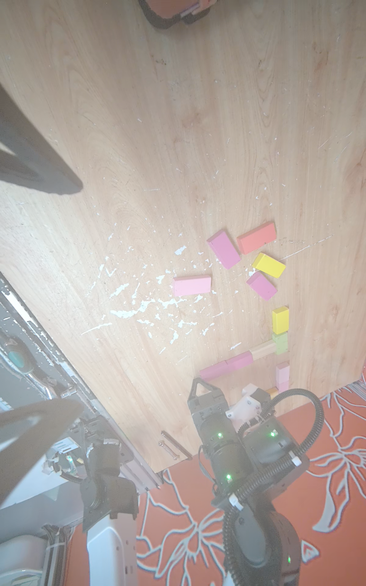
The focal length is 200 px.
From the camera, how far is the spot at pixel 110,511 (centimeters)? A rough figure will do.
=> 35
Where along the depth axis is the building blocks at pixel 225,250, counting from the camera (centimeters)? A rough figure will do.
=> 33
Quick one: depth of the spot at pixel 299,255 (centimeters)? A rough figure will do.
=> 40
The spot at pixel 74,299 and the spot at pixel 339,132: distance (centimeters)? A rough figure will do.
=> 46
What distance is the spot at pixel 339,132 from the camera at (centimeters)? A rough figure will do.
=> 31
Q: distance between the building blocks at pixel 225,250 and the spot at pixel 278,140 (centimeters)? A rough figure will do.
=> 17
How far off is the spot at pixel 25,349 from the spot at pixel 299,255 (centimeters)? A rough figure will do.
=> 48
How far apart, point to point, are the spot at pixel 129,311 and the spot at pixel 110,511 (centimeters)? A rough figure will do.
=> 34
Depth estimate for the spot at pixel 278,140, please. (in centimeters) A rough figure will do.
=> 30
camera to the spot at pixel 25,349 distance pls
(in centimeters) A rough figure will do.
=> 33
